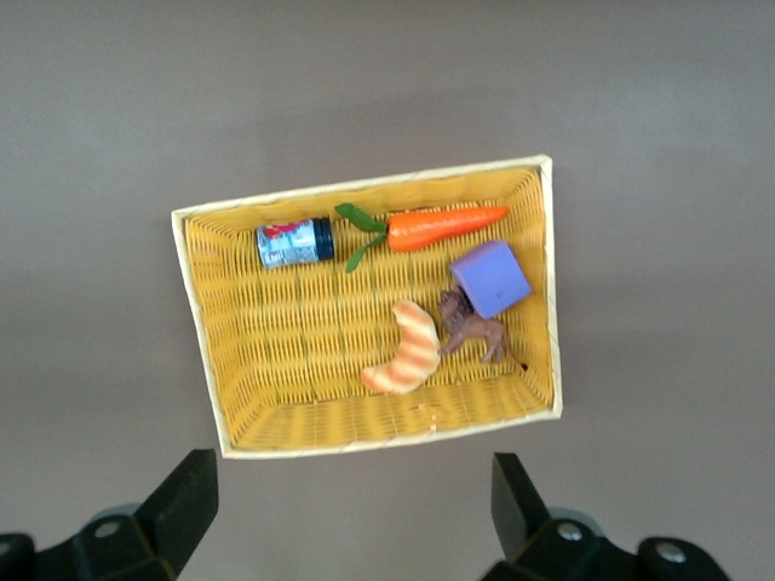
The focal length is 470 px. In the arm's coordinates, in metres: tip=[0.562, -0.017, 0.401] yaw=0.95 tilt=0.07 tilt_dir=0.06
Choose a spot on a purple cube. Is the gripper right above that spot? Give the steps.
Purple cube: pixel (488, 272)
Spot straight below the gripper: (363, 286)
Gap right in the picture ≈ 0.133 m
Gap up in the picture ≈ 0.022 m
Picture right, in the arm's axes = (cos(yaw), sin(yaw)) = (cos(0.95), sin(0.95)) = (0.582, 0.813)
Picture up, in the arm's axes = (-sin(yaw), cos(yaw)) = (-0.813, 0.582)
Move = gap right × picture right + gap up × picture up = 0.133 × (0.582, 0.813) + 0.022 × (-0.813, 0.582) = (0.060, 0.121) m
Target = tip + move = (0.562, -0.017) + (0.060, 0.121) = (0.622, 0.104) m
Length of the move = √(0.060² + 0.121²) = 0.135 m
Lined up (within 0.02 m)? 0.135 ≥ 0.02, so no
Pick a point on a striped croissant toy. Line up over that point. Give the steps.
Striped croissant toy: pixel (400, 375)
Spot straight below the gripper: (363, 286)
Gap right in the picture ≈ 0.041 m
Gap up in the picture ≈ -0.100 m
Picture right, in the arm's axes = (cos(yaw), sin(yaw)) = (cos(0.95), sin(0.95)) = (0.582, 0.813)
Picture up, in the arm's axes = (-sin(yaw), cos(yaw)) = (-0.813, 0.582)
Move = gap right × picture right + gap up × picture up = 0.041 × (0.582, 0.813) + (-0.100) × (-0.813, 0.582) = (0.105, -0.025) m
Target = tip + move = (0.562, -0.017) + (0.105, -0.025) = (0.667, -0.042) m
Length of the move = √(0.105² + (-0.025)²) = 0.108 m
Lined up to begin with (within 0.02 m)? 0.108 ≥ 0.02, so no
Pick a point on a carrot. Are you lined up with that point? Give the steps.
Carrot: pixel (409, 230)
Spot straight below the gripper: (363, 286)
Gap right in the picture ≈ 0.053 m
Gap up in the picture ≈ 0.066 m
Picture right, in the arm's axes = (cos(yaw), sin(yaw)) = (cos(0.95), sin(0.95)) = (0.582, 0.813)
Picture up, in the arm's axes = (-sin(yaw), cos(yaw)) = (-0.813, 0.582)
Move = gap right × picture right + gap up × picture up = 0.053 × (0.582, 0.813) + 0.066 × (-0.813, 0.582) = (-0.023, 0.082) m
Target = tip + move = (0.562, -0.017) + (-0.023, 0.082) = (0.539, 0.065) m
Length of the move = √((-0.023)² + 0.082²) = 0.085 m
Lined up (within 0.02 m)? 0.085 ≥ 0.02, so no
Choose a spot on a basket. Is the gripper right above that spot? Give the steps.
Basket: pixel (288, 335)
Spot straight below the gripper: (363, 286)
Gap right in the picture ≈ -0.090 m
Gap up in the picture ≈ -0.058 m
Picture right, in the arm's axes = (cos(yaw), sin(yaw)) = (cos(0.95), sin(0.95)) = (0.582, 0.813)
Picture up, in the arm's axes = (-sin(yaw), cos(yaw)) = (-0.813, 0.582)
Move = gap right × picture right + gap up × picture up = -0.090 × (0.582, 0.813) + (-0.058) × (-0.813, 0.582) = (-0.005, -0.107) m
Target = tip + move = (0.562, -0.017) + (-0.005, -0.107) = (0.557, -0.124) m
Length of the move = √((-0.005)² + (-0.107)²) = 0.107 m
Lined up (within 0.02 m)? 0.107 ≥ 0.02, so no
